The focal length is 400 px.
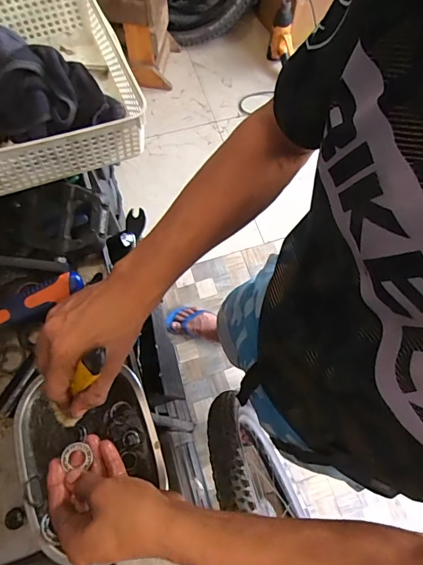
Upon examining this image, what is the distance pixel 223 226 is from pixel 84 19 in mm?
395

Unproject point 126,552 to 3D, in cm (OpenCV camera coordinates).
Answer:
(-7.0, 22.4, 33.7)

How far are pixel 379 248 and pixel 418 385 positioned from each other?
79 millimetres

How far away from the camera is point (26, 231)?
572mm

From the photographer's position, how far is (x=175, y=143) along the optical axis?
5.408 ft

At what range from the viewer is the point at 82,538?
1.123 feet

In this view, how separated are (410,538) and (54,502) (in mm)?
315

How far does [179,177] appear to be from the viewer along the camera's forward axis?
1530mm

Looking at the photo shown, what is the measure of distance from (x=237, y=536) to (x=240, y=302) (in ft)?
1.347

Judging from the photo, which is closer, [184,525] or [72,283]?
[184,525]

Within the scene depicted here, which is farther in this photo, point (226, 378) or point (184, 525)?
point (226, 378)

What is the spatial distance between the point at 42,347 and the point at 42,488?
0.195 meters

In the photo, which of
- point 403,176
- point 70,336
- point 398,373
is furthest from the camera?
point 70,336

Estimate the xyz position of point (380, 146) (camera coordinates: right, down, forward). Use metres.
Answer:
(0.091, -0.073, 0.215)

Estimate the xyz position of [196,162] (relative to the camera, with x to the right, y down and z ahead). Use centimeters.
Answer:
(-5.7, -46.7, 159.0)

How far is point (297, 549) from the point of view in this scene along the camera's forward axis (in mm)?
321

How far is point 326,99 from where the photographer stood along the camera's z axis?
1.023 ft

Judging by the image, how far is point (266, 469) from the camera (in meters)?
1.208

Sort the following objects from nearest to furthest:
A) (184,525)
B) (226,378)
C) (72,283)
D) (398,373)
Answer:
(398,373) → (184,525) → (72,283) → (226,378)

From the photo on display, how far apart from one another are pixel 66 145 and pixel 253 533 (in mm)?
428

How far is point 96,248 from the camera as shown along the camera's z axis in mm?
562

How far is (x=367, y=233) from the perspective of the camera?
0.242m
